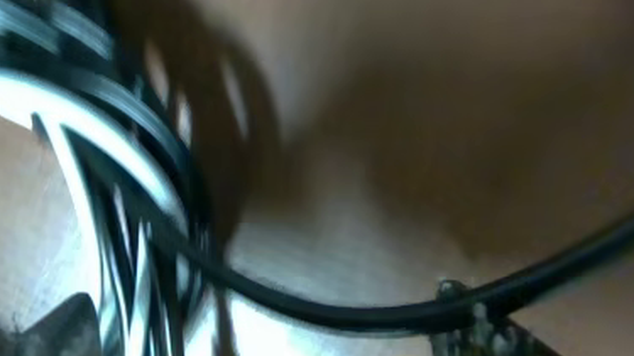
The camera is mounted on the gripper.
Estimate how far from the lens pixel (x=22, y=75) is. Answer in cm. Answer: 9.4 cm
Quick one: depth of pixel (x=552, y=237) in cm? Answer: 11.7 cm
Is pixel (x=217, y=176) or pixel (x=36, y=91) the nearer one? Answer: pixel (x=36, y=91)
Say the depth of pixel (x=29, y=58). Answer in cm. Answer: 9.7 cm
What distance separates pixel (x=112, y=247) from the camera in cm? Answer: 11.0 cm
